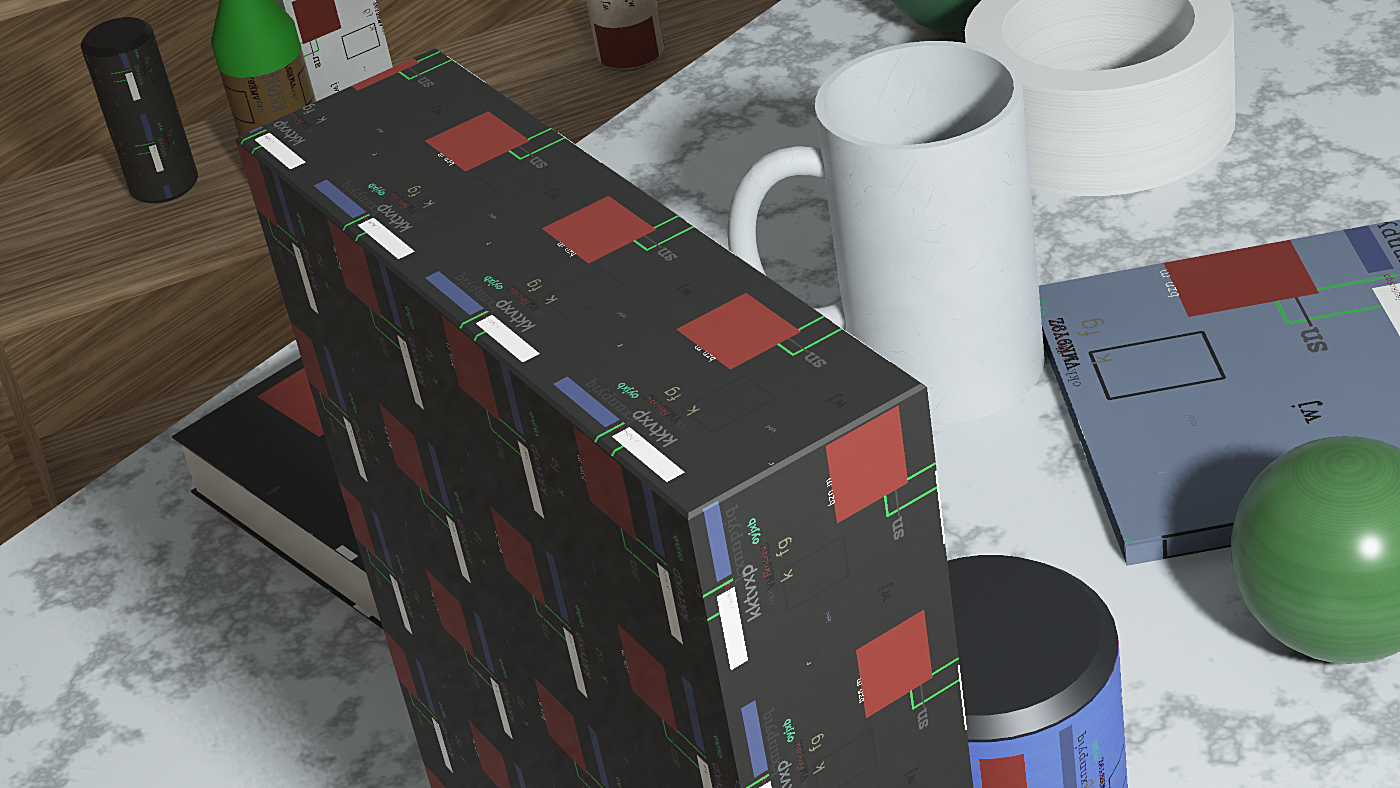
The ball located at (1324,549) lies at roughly 72.1 cm from the camera.
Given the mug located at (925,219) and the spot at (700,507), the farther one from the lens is the mug located at (925,219).
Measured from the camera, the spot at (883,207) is 83.3 cm away.
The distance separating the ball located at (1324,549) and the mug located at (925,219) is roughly 18.4 cm.
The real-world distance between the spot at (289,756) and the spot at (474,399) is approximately 31.3 cm.
